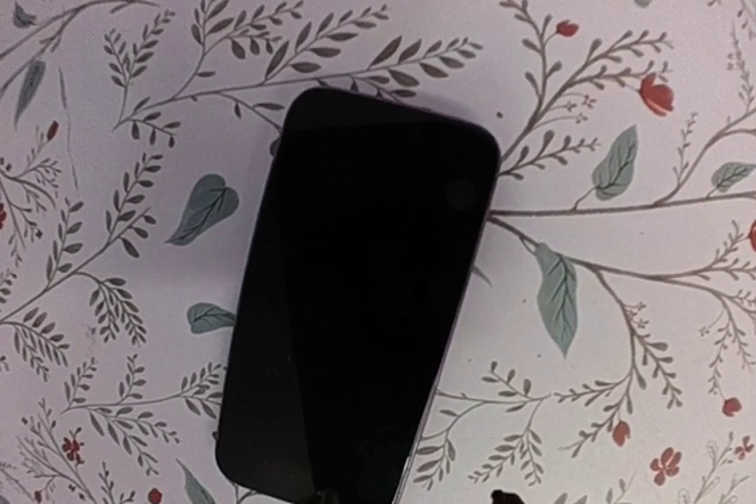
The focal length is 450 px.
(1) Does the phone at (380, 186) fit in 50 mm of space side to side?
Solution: No.
